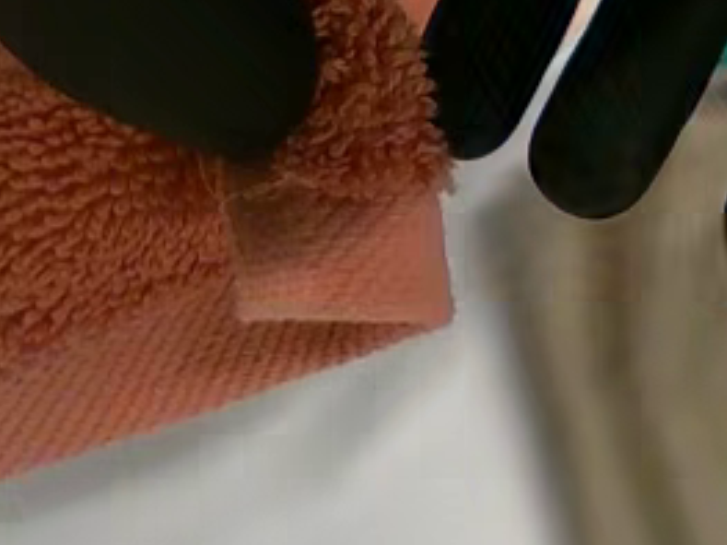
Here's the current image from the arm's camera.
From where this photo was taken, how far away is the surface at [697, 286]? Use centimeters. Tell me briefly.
Its depth is about 21.6 centimetres.
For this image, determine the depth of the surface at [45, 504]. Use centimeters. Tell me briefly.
Approximately 18.5 centimetres.
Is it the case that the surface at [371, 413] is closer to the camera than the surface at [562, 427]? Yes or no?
Yes.
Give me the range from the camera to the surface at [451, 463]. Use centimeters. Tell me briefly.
Looks like 24.4 centimetres.
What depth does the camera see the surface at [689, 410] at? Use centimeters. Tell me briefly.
22.1 centimetres or so.
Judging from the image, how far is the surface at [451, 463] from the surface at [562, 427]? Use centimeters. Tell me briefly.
Just about 3.9 centimetres.
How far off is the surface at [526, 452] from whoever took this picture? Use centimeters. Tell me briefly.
About 25.9 centimetres from the camera.
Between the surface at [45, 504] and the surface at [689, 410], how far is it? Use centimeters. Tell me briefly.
Roughly 12.5 centimetres in a straight line.
